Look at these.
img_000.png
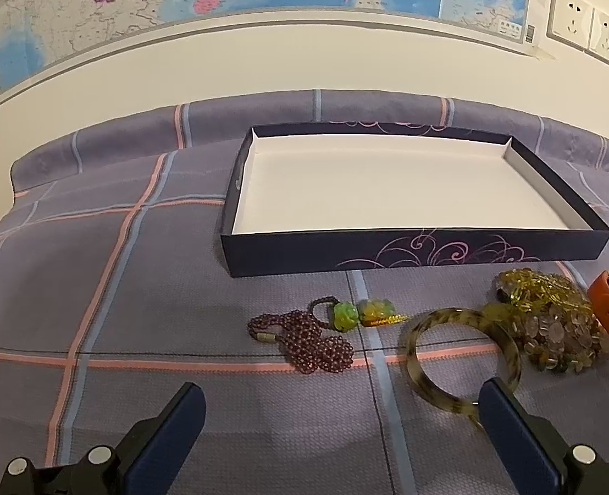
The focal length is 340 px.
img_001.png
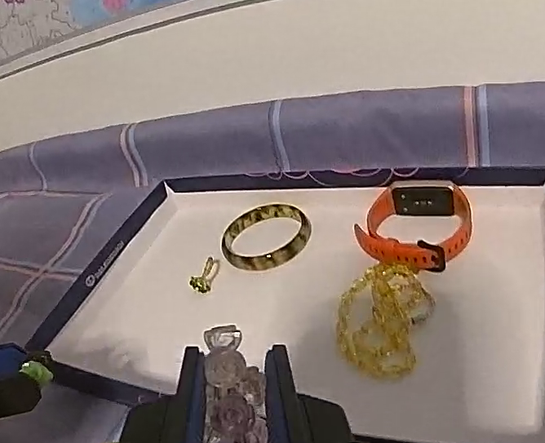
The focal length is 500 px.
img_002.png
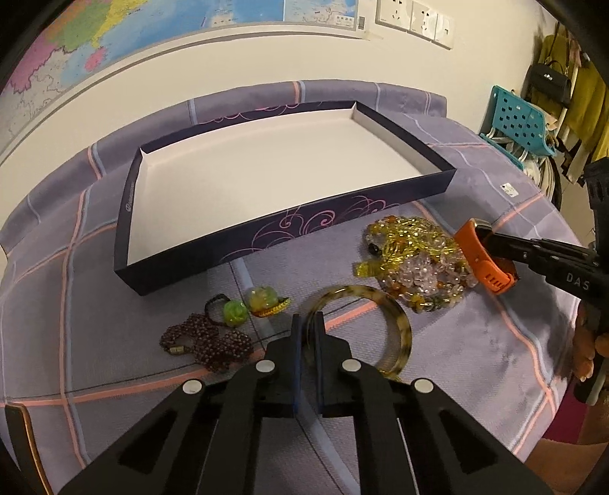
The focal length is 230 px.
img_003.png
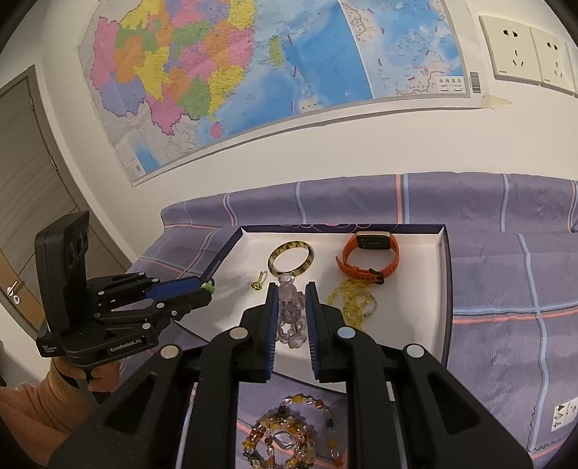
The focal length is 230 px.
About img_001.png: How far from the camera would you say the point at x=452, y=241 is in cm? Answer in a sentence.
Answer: The point at x=452, y=241 sits 27.4 centimeters from the camera.
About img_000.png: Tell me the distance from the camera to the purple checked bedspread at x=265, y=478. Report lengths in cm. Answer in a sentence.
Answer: The distance from the camera to the purple checked bedspread at x=265, y=478 is 11.3 centimeters.
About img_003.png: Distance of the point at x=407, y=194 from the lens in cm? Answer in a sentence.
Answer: The distance from the camera to the point at x=407, y=194 is 28.7 centimeters.
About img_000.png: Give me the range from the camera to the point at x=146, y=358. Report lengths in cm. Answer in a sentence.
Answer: From the lens, the point at x=146, y=358 is about 16.0 centimeters away.
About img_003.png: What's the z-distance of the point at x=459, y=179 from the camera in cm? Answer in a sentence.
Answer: The depth of the point at x=459, y=179 is 24.1 centimeters.
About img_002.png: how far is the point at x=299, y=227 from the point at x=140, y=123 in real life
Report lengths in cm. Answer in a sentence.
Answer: A string stretched from the point at x=140, y=123 to the point at x=299, y=227 would measure 30.6 centimeters.
